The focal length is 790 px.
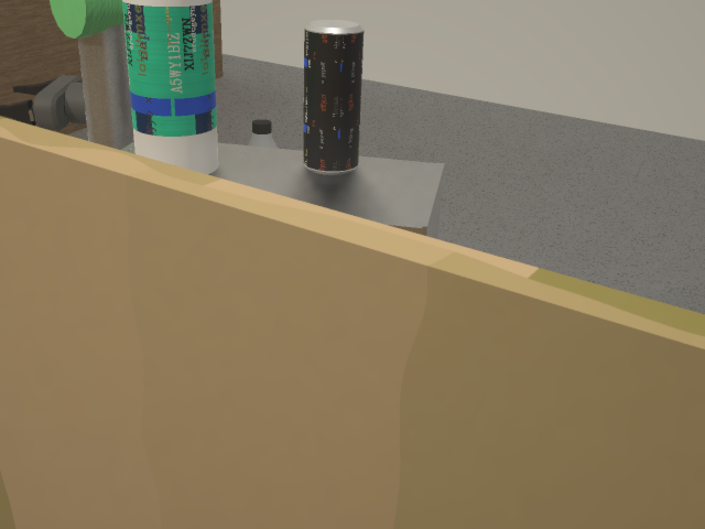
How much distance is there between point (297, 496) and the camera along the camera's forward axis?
0.316m

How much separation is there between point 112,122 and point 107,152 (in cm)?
72.7

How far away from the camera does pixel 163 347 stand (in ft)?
1.088

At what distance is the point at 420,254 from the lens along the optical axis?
251 mm

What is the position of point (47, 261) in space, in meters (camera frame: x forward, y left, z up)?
(0.357, 0.137, 0.001)

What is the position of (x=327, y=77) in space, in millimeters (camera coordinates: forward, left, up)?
(701, 22, 165)

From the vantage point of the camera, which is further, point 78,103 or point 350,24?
point 78,103

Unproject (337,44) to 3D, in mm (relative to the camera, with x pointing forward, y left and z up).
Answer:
(689, 13, 191)

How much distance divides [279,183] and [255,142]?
1.745ft

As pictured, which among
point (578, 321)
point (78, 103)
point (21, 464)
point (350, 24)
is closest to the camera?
point (578, 321)

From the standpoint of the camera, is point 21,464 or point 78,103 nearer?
point 21,464

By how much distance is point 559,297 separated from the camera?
0.746ft

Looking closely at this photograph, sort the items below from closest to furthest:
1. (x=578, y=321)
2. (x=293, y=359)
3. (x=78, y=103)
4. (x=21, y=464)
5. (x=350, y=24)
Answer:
(x=578, y=321), (x=293, y=359), (x=21, y=464), (x=350, y=24), (x=78, y=103)

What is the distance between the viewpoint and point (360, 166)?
30.27 inches

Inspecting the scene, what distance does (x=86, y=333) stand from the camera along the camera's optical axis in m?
0.360

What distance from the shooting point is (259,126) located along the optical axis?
1219 mm

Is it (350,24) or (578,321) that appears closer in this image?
(578,321)

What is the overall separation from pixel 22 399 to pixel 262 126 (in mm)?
853

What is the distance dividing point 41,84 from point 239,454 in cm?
113.7

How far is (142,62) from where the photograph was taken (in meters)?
0.676

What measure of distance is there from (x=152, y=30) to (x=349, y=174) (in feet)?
0.708

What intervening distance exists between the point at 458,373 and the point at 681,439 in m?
0.067

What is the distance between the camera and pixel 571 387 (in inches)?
9.04
